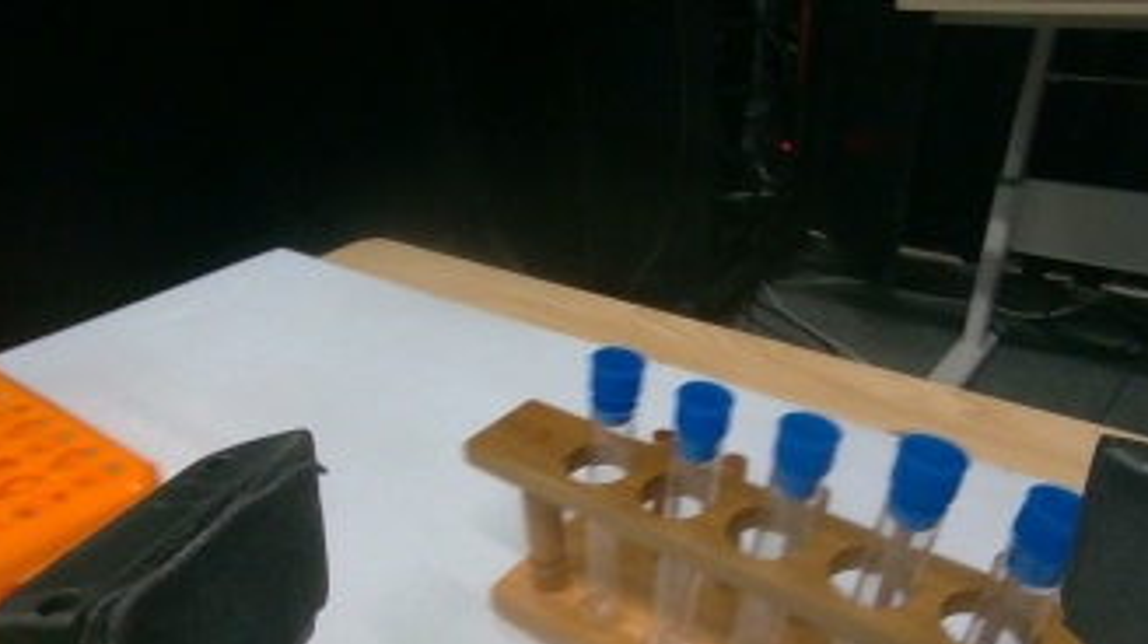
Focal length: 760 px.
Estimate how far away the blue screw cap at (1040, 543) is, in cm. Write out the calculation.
Physical size ≈ 2.3 cm
Opposite edges: (1030, 586), (1055, 487)
Apparent size = √((1055 - 1030)² + (586 - 487)²) = 102 px
Depth = focal length · physical size / apparent size = 760 · 2.3 / 102 = 17.1 cm
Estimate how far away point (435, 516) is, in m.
0.359
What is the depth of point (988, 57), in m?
1.767
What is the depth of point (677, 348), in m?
0.528
